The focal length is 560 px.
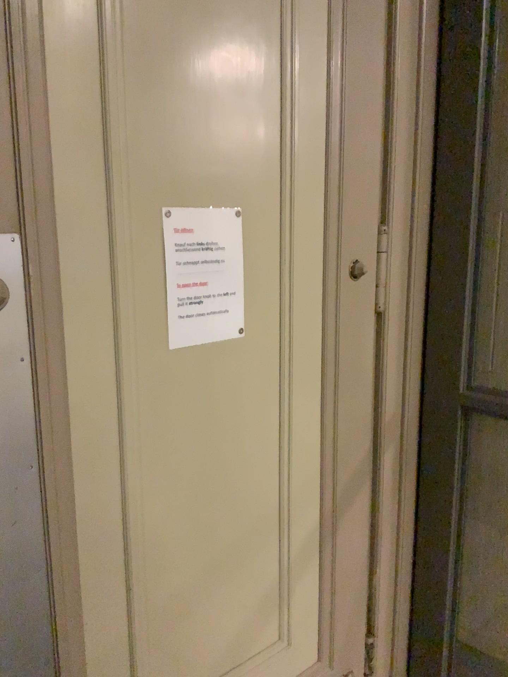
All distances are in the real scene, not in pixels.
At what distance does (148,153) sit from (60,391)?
49 centimetres

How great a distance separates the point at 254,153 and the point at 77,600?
1.01m

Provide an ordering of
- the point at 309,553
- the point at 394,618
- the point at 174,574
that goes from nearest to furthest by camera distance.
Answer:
the point at 174,574 → the point at 309,553 → the point at 394,618

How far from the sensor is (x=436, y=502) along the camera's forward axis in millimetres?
1806

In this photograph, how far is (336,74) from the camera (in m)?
1.38

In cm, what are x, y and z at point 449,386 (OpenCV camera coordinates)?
(59, 17, 169)

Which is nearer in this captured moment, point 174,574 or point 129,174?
point 129,174

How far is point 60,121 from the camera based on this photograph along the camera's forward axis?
982 millimetres

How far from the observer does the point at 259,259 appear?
1325mm

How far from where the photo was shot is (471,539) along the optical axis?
6.29 feet

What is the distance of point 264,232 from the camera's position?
132cm

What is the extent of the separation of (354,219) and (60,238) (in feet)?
2.65

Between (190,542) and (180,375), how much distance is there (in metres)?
0.40

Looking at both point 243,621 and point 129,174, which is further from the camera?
point 243,621

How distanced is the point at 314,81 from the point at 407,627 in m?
1.72

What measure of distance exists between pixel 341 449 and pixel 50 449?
2.78ft

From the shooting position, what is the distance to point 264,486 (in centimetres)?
143

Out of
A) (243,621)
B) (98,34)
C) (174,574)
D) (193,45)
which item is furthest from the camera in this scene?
(243,621)

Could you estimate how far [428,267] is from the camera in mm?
1699

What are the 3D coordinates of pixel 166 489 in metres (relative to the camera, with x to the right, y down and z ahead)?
(-0.19, 0.35, 1.24)

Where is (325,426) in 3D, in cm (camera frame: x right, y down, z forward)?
(19, 25, 151)

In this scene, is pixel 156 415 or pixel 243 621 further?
pixel 243 621

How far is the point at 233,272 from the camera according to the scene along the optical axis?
4.19 feet
